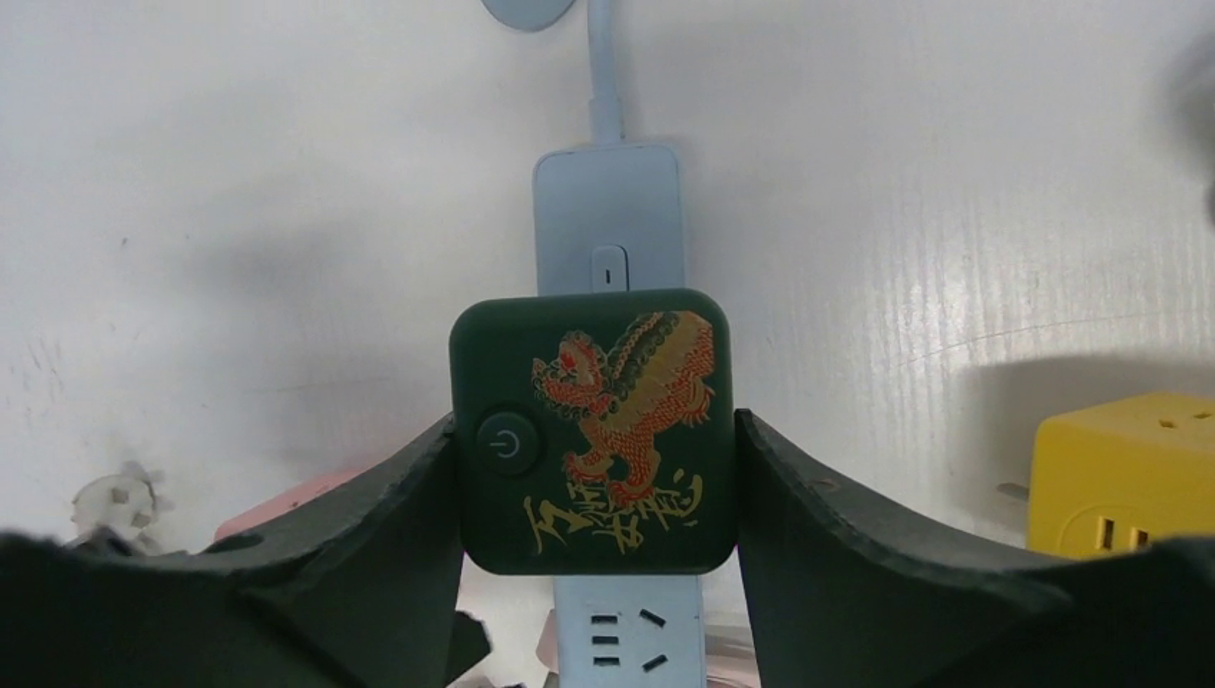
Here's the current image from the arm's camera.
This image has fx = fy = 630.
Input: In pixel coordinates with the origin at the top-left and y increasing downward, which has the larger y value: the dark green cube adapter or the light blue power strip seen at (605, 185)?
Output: the dark green cube adapter
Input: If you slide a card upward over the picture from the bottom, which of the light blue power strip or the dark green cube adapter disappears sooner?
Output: the dark green cube adapter
